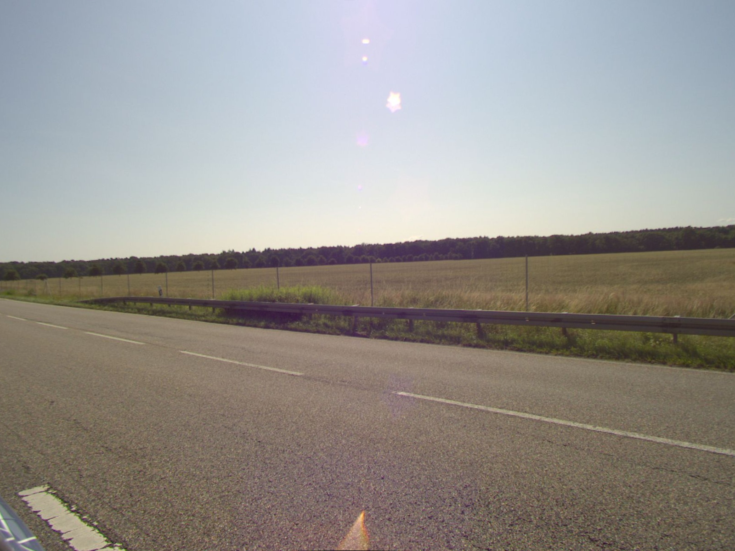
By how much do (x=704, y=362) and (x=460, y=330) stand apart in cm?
486

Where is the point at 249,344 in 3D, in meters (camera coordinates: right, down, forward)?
(-2.96, 1.67, 11.40)

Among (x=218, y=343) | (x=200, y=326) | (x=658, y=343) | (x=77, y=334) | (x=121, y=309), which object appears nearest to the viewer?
(x=658, y=343)

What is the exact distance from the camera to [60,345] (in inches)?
449

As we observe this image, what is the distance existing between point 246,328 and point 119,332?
13.1ft

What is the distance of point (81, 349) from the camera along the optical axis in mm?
10753

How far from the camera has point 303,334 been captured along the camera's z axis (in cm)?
1360

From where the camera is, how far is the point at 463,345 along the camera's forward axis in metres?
10.5

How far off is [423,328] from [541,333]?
305 centimetres

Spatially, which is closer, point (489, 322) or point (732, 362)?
point (732, 362)

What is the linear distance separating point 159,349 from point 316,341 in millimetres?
3806

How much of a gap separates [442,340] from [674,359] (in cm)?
453

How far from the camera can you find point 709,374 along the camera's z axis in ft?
24.4

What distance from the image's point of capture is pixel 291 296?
1561cm

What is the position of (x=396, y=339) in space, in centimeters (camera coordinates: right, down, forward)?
(73, 158, 1168)

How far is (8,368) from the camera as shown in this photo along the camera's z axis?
8.19 meters

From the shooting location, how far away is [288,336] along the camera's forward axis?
13069 millimetres

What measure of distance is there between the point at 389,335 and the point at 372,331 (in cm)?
148

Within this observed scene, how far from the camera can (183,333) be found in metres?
14.4

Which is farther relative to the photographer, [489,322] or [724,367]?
[489,322]

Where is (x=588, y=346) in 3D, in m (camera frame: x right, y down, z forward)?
(4.42, 1.38, 9.31)

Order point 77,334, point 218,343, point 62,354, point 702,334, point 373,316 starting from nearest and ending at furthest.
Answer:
point 702,334 → point 62,354 → point 218,343 → point 373,316 → point 77,334

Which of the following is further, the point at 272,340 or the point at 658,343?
the point at 272,340
